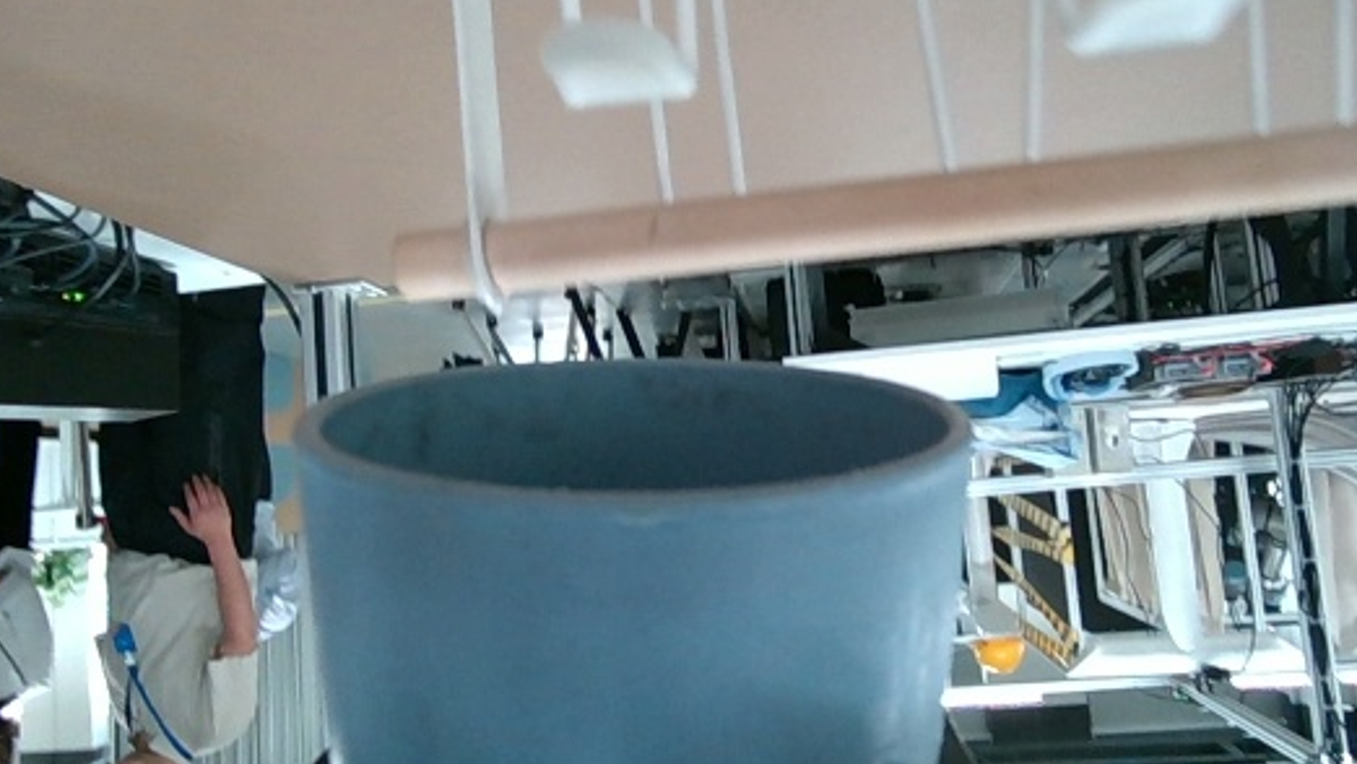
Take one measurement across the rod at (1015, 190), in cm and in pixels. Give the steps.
True size ≈ 1.3 cm
Endpoints: (1013, 165), (1021, 237)
Size in the image = √((1021 − 1013)² + (237 − 165)²) = 72 px
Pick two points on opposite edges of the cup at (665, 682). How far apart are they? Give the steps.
True size ≈ 6.2 cm
Endpoints: (323, 682), (947, 682)
Size in the image = 947 − 323 = 624 px
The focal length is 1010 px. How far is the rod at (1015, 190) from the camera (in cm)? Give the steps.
Distance = focal length × true size ÷ size in the image = 1010 × 1.3 ÷ 72 = 18.2 cm
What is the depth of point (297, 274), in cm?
86.6
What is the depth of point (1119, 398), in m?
2.172
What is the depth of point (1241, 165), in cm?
17.4
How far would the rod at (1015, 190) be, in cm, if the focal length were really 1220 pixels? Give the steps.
Distance = focal length × true size ÷ size in the image = 1220 × 1.3 ÷ 72 = 22.0 cm
